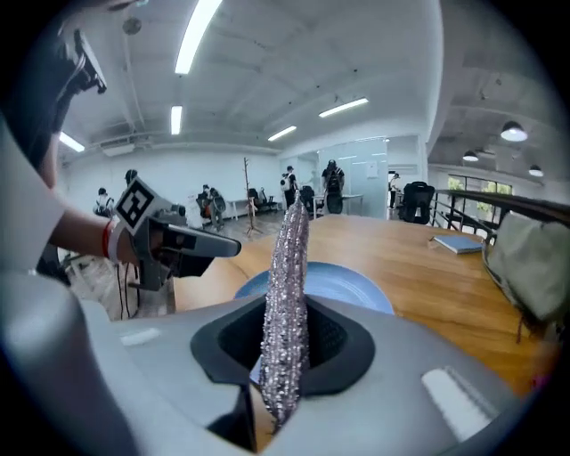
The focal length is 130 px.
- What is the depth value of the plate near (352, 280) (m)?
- About 0.23 metres.
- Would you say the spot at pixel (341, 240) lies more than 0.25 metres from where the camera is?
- Yes.
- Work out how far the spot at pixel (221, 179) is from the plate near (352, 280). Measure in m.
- About 4.94 metres.
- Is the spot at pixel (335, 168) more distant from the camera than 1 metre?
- Yes.
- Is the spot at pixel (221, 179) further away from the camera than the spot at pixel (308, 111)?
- Yes.
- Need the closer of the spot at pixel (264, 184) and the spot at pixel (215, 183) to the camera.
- The spot at pixel (215, 183).
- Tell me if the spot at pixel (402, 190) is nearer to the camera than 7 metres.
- Yes.
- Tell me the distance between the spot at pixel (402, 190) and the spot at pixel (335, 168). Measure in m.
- About 3.88 metres.
